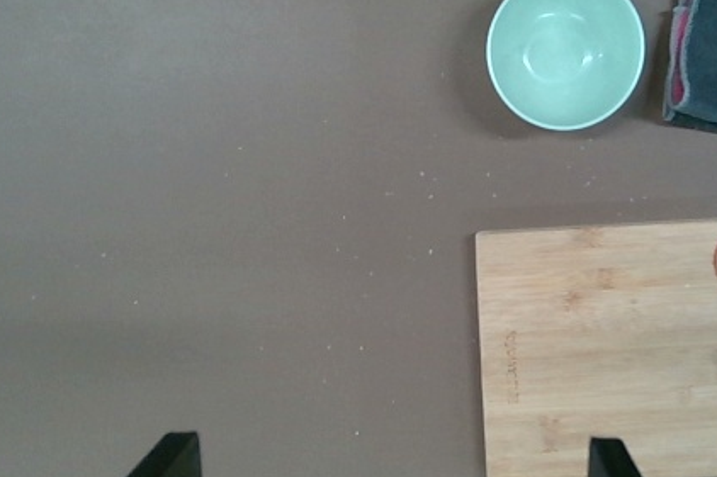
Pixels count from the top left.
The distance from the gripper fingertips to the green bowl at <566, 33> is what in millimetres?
~437 mm
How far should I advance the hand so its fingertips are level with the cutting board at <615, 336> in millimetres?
~399 mm
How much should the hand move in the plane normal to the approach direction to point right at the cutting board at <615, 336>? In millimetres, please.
right by 164 mm / down by 95 mm
